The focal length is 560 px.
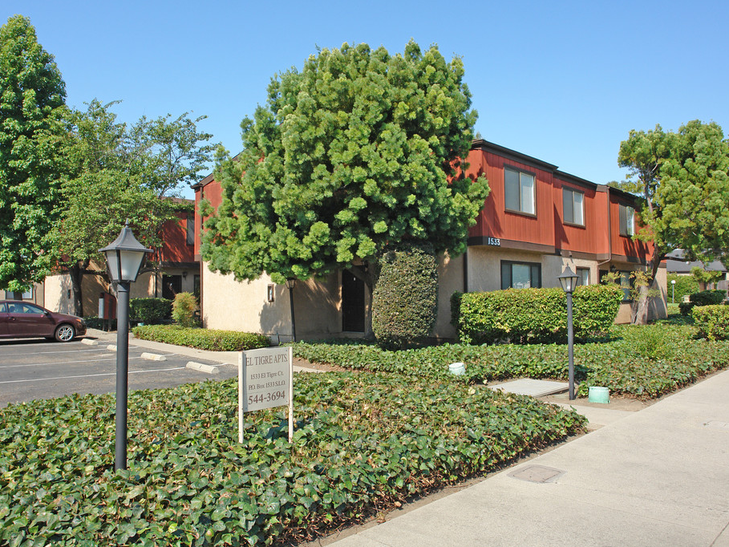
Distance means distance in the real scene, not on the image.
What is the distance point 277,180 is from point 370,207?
2422 millimetres

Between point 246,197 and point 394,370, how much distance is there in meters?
5.53

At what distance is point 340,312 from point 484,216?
5643mm

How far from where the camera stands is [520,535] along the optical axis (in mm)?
4211

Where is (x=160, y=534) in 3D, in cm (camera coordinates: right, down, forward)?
(-133, 170, 367)

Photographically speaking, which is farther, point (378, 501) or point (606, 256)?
point (606, 256)

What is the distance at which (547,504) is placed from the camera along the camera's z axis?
4.87 metres

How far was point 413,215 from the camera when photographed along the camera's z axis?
12.8 metres

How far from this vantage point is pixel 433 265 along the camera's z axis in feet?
43.4

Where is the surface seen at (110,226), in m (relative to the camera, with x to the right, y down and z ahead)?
(-9.03, -1.67, 19.81)

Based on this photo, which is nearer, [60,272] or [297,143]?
[297,143]

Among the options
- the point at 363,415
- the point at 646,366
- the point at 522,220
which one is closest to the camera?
the point at 363,415

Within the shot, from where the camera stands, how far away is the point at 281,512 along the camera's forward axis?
164 inches

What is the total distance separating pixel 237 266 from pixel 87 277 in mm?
20286

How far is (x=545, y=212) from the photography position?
58.9ft

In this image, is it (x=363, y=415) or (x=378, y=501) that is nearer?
(x=378, y=501)

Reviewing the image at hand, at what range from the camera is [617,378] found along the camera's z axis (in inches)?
395

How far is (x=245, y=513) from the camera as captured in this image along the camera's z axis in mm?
3970

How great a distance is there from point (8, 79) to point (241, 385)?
24.3 m

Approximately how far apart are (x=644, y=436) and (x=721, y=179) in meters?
16.0

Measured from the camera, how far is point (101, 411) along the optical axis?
6.80 metres

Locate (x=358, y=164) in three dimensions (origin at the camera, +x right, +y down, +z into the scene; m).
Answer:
(-0.13, -2.42, 12.43)

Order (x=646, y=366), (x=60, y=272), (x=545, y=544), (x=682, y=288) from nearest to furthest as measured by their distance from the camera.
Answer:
(x=545, y=544) → (x=646, y=366) → (x=60, y=272) → (x=682, y=288)
